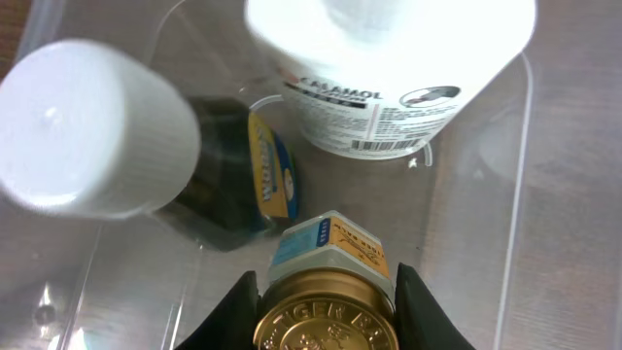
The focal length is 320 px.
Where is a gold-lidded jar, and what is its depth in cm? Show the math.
Location: (327, 309)
Endpoints: (260, 308), (393, 308)
Apparent size = 393 − 260 = 133 px
Real size ≈ 3.2 cm
Distance = focal length × real size ÷ apparent size = 320 × 3.2 ÷ 133 = 7.7 cm
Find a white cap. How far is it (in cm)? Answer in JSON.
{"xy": [100, 137], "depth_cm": 5.3}
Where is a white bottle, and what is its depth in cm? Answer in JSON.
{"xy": [387, 62], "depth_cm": 6.8}
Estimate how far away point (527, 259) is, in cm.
14.6
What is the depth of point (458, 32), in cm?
6.4
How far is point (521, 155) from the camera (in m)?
0.15
